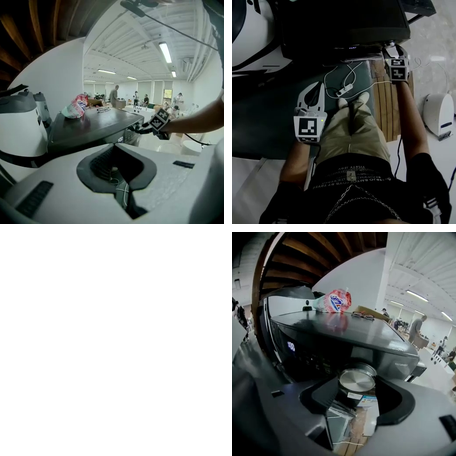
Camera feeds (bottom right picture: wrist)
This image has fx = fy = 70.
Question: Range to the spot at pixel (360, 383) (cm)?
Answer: It's 10.0 centimeters away.

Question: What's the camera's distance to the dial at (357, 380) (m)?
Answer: Depth: 0.100 meters.

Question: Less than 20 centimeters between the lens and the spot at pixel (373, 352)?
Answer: yes

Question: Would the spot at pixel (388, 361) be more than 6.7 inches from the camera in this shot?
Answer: no

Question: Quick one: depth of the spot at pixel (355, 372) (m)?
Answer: 0.096 meters.

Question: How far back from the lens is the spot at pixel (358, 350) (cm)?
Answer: I'd estimate 9.9 centimeters.

